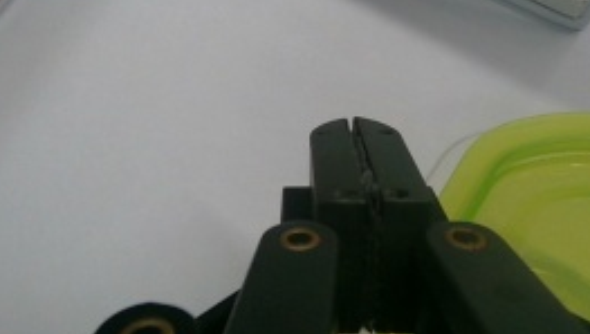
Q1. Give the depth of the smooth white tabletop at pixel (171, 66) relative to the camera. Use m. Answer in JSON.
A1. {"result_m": 0.200}

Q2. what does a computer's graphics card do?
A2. it handles the work of drawing images and video for the screen.

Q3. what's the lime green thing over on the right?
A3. it looks like a plastic bowl or container, only partly in view.

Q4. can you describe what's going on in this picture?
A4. a black robot gripper with its jaws closed is pointing out over a plain white surface. part of a lime green plastic container shows on the right, and the corner of a greyish object peeks in at the top right.

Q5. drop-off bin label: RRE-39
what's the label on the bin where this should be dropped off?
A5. RRE-39

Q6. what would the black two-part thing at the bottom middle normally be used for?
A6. gripping and picking things up

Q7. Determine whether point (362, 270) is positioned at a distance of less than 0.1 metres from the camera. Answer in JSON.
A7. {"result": true}

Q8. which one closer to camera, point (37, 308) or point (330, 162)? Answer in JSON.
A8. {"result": "point (330, 162)"}

